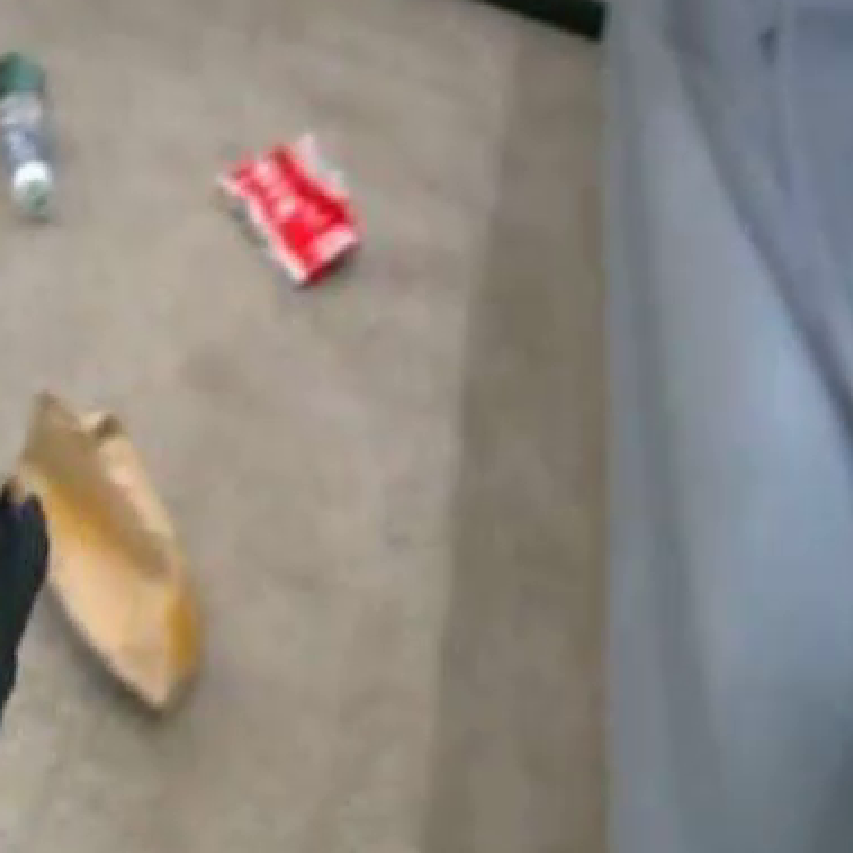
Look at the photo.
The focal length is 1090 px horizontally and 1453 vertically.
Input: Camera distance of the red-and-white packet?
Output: I'd estimate 106.0 centimetres.
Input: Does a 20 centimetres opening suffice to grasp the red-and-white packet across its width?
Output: yes
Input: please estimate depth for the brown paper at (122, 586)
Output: Looks like 65.0 centimetres.
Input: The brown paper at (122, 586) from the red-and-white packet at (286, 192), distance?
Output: approx 49.6 centimetres
